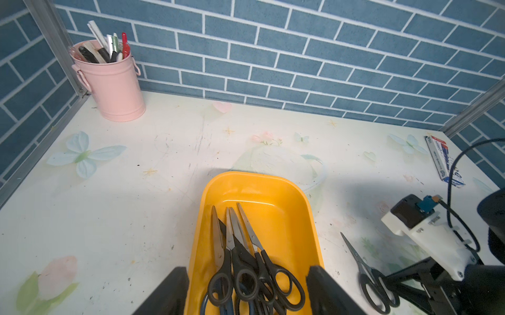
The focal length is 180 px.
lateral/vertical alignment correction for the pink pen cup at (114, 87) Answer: left by 26.0 cm and up by 6.4 cm
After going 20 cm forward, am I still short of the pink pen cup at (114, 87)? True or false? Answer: true
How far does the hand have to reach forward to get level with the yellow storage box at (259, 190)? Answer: 20.3 cm
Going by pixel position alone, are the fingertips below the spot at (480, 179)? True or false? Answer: true
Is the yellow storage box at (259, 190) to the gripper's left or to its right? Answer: right
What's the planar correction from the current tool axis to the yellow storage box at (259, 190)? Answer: right by 2.3 cm and down by 8.8 cm
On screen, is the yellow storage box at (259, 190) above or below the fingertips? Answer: above
